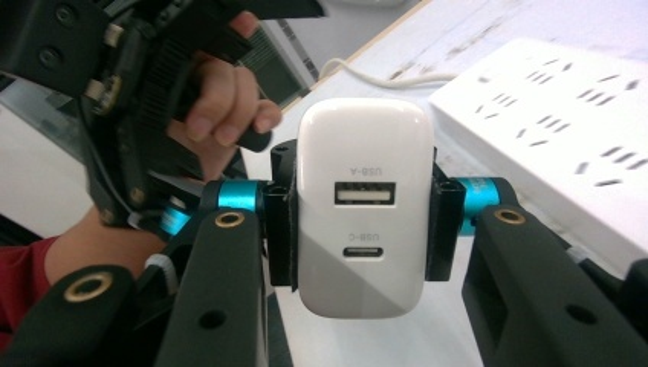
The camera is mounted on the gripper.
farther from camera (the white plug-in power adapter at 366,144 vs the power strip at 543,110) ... The power strip.
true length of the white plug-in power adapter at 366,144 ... 0.059 m.
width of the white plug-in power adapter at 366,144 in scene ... 0.033 m.
